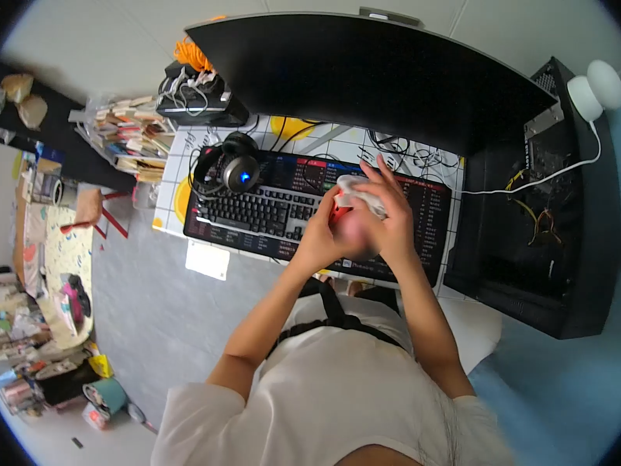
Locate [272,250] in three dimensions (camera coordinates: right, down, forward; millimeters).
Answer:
(-104, 47, 646)

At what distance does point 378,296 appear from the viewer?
2.336 ft

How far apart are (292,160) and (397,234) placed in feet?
1.450

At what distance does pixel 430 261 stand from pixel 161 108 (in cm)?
94.2

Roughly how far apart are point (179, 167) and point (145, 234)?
1.372 meters

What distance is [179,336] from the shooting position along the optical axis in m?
1.808

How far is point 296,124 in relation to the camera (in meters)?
0.642

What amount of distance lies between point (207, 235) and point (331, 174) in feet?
1.335

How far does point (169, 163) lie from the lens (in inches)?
28.35

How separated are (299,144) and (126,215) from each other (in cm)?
206.0

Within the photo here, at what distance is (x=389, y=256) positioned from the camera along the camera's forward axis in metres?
0.304

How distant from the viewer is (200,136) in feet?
2.284

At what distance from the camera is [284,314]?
1.162 ft

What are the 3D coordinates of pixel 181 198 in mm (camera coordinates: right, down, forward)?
(-424, -110, 698)

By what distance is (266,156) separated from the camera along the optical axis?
623 mm

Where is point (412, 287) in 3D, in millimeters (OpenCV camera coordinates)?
(142, 76, 307)

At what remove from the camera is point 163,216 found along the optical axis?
72.1 centimetres

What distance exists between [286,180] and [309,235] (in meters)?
0.343
